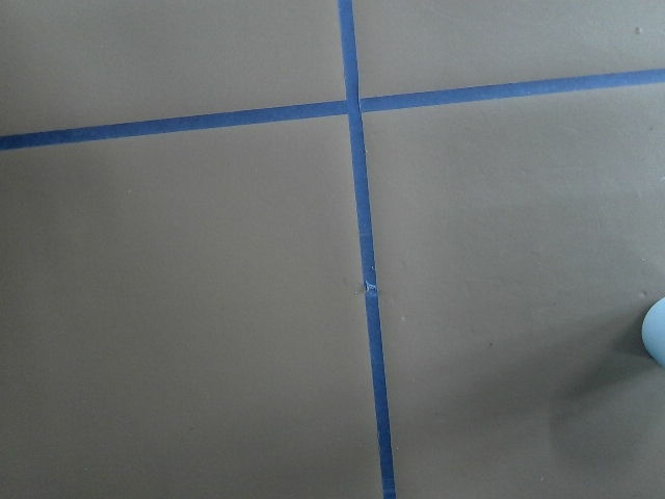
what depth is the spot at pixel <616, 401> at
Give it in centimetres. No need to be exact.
38 cm

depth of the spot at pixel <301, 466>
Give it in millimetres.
385 mm

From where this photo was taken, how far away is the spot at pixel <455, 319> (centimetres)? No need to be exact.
37 cm

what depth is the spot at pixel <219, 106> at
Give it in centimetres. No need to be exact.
35 cm

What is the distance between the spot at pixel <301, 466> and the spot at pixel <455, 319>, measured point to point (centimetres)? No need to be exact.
17 cm

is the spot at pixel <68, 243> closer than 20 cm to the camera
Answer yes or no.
No

